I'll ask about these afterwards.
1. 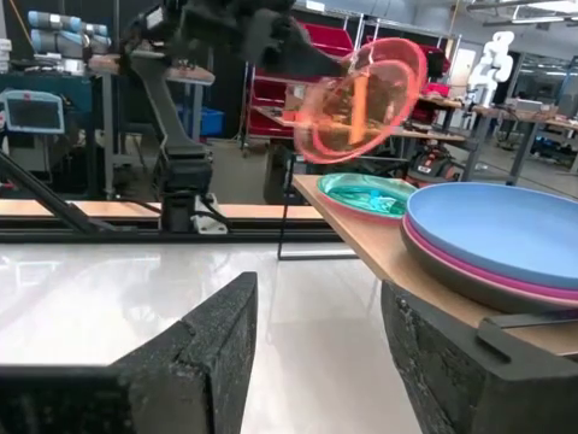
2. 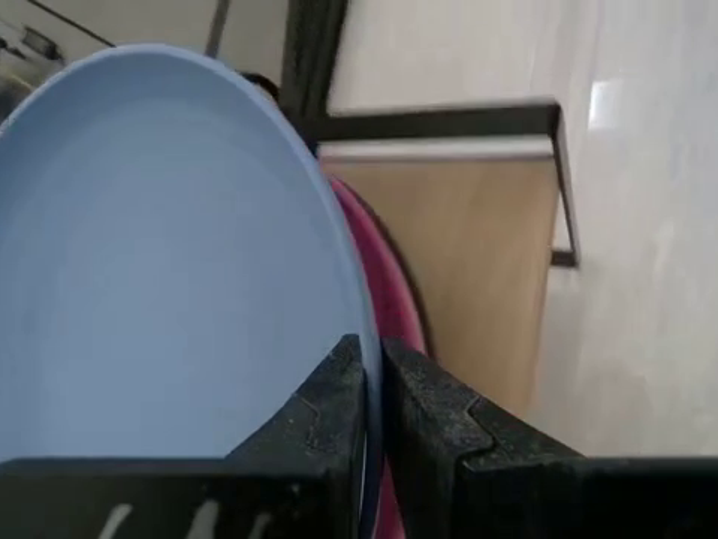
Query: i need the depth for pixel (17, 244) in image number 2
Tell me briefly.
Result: Close to 0.17 m.
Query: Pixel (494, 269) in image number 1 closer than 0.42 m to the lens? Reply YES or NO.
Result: YES
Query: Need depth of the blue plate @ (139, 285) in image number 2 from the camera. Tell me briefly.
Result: Roughly 0.16 m from the viewpoint.
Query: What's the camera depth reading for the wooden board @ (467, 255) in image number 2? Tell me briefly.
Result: Estimated at 0.17 m.
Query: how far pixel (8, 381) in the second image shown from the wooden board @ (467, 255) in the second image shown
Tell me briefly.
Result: Just about 0.17 m.
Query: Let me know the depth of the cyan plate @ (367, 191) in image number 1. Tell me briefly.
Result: 0.56 m from the camera.
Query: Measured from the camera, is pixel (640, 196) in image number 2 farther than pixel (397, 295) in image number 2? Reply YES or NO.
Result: YES
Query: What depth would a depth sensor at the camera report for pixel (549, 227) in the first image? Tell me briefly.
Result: The camera is 0.38 m from pixel (549, 227) in the first image.
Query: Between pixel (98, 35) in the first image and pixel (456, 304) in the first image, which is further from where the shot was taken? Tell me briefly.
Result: Pixel (98, 35) in the first image is further away.
